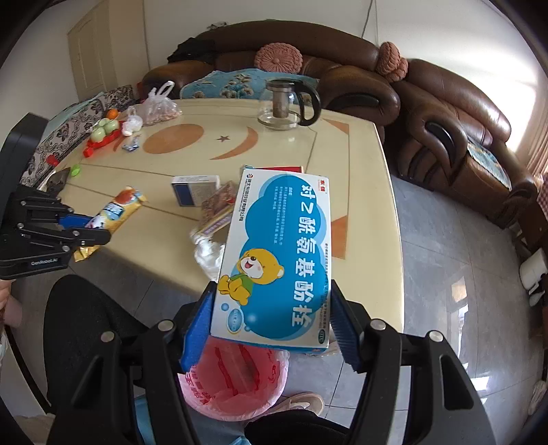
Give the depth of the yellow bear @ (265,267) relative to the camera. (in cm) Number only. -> 10.8
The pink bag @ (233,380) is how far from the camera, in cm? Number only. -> 54.5
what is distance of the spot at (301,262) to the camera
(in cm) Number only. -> 10.9
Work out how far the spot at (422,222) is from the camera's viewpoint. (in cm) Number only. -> 100.2
